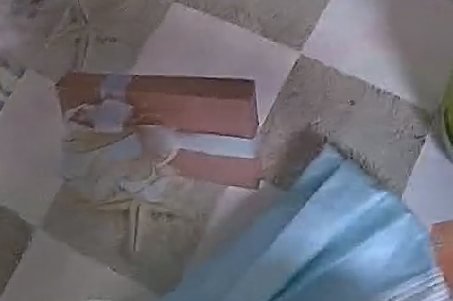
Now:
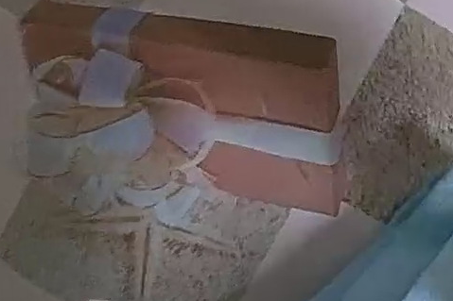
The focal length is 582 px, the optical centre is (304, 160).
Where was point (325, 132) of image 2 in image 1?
[249, 138]
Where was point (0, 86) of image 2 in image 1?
[43, 125]
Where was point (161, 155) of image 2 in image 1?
[145, 159]
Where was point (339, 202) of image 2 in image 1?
[258, 180]
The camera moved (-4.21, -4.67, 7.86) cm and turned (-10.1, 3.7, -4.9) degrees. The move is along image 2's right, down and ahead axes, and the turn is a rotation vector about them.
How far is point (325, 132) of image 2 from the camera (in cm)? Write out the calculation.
Match in image 1: (249, 138)
Lens distortion: small
Corrected for the turn = (249, 138) rotated by (10.1, -3.7, 4.9) degrees = (216, 26)
Shift in x = 216 − 325 = -109 px
Pixels from centre = 216 − 304 = -88 px
Depth = (focal length × move right − pixels from centre × move ahead) ÷ shift = (582 × (-4.21) − (-88) × 7.86) ÷ (-109) = (-2450.22 − (-691.68)) ÷ (-109) = -1758.54 ÷ (-109) = 16.1 cm
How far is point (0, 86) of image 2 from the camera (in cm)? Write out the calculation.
Match in image 1: (43, 125)
Lens distortion: too large to triangulate
Estimated depth ≈ 14.9 cm
